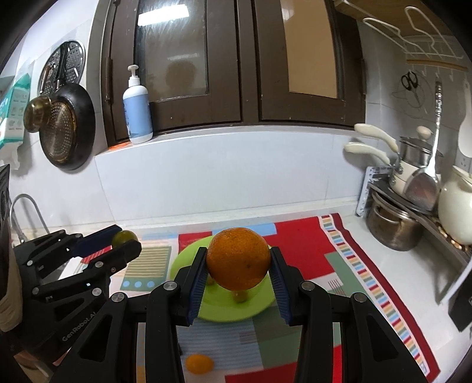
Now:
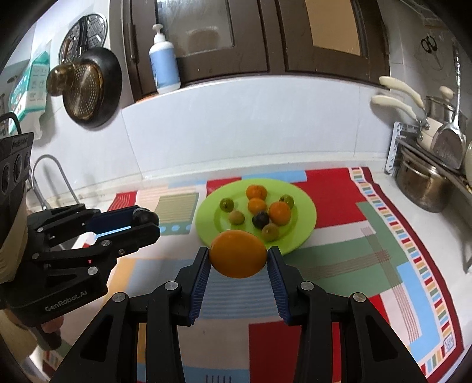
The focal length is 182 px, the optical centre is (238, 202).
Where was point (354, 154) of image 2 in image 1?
[324, 202]
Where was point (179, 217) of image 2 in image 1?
[153, 273]
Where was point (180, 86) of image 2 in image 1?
[153, 136]
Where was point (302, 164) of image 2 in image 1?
[272, 217]
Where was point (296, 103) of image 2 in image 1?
[267, 158]
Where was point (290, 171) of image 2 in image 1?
[259, 225]
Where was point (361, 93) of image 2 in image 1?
[335, 141]
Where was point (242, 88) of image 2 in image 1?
[213, 143]
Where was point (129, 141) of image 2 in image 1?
[103, 189]
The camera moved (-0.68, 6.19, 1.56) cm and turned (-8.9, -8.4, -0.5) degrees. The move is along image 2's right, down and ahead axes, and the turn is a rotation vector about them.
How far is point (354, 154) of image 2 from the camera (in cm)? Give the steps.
In image 1: (324, 202)
Lens distortion: too large to triangulate
Depth ~ 40.8 cm
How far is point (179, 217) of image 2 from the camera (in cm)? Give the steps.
In image 1: (153, 273)
Lens distortion: too large to triangulate
Depth ~ 36.4 cm
